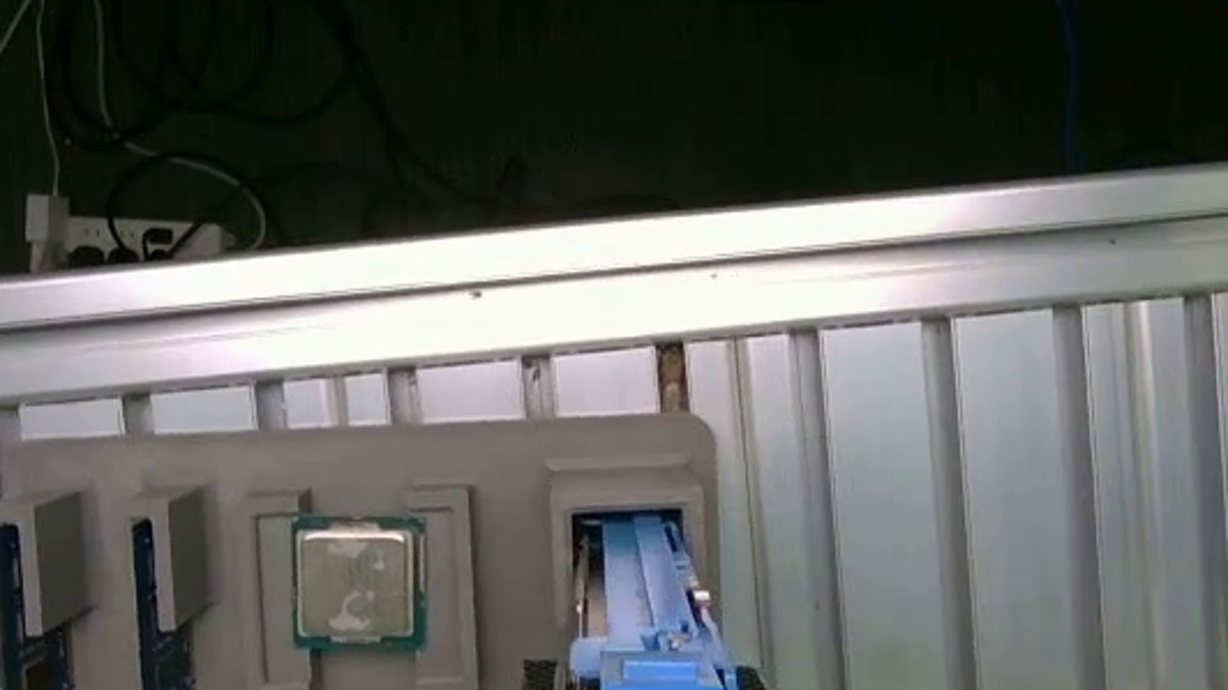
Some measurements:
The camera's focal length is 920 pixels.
Determine the distance from the grey holder tray at (504,476) to the disk at (652,672). No need to be exact.

Roughly 142 mm.

The processor chip at (361,587): how wide? No need to be exact.

Roughly 35 mm.

From where this photo was taken, how far away is the disk at (652,672)? No need to be exact.

Roughly 127 mm.

Kindly provide the distance between the processor chip at (361,587) and the ribbed aluminium table at (1012,476). No need to be exact.

Roughly 194 mm.

